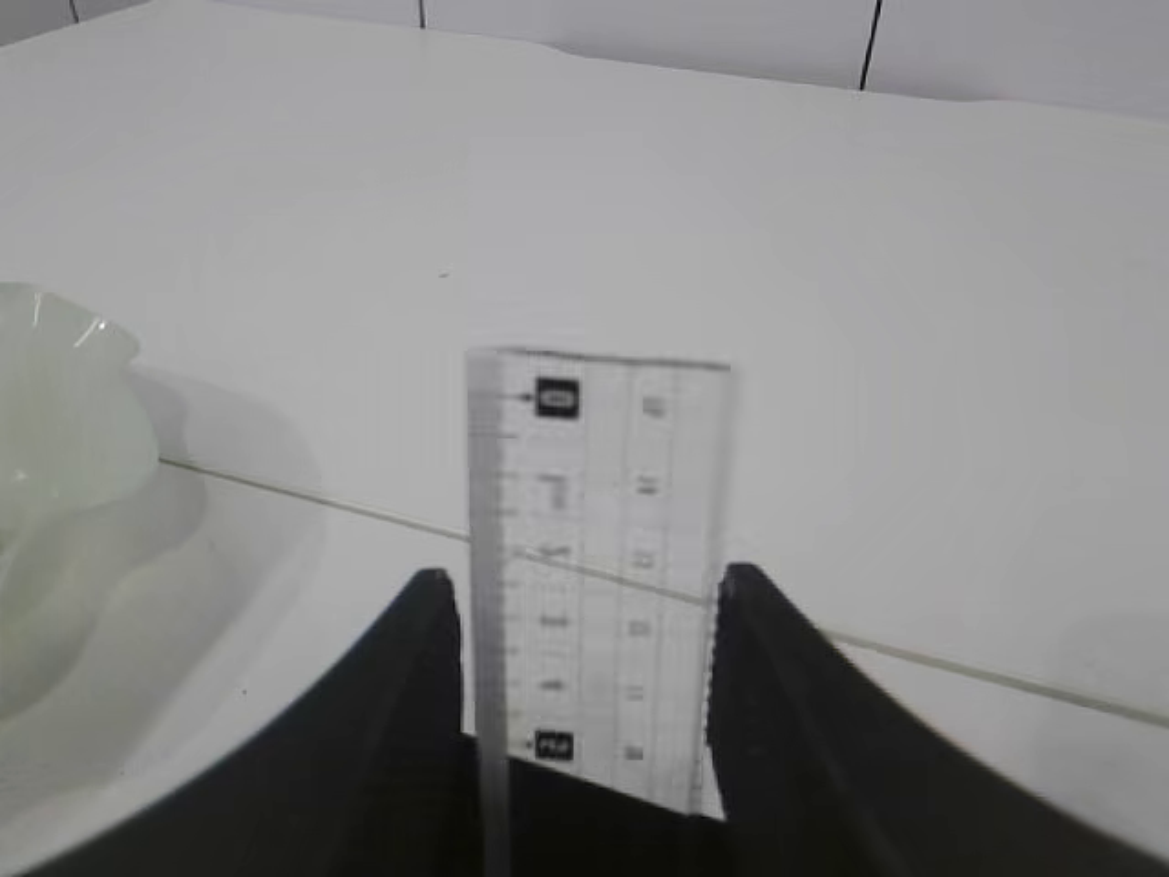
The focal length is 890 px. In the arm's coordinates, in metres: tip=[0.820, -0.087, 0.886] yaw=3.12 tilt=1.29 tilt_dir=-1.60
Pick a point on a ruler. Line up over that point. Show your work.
Ruler: pixel (598, 452)
Spot straight below the gripper: (579, 592)
Gap right in the image ≈ 0.001 m
Gap up in the image ≈ 0.000 m
Image right, in the arm's axes = (cos(yaw), sin(yaw)) = (cos(3.12), sin(3.12)) = (-1.000, 0.022)
Image up, in the arm's axes = (-sin(yaw), cos(yaw)) = (-0.022, -1.000)
Move = gap right * image right + gap up * image up = 0.001 * (-1.000, 0.022) + 0.000 * (-0.022, -1.000) = (-0.001, 0.000) m
Target = tip + move = (0.820, -0.087) + (-0.001, 0.000) = (0.819, -0.087) m
Length of the move = sqrt((-0.001)^2 + 0.000^2) = 0.001 m
Lined up before the move (within 0.02 m)? 0.001 < 0.02, so yes
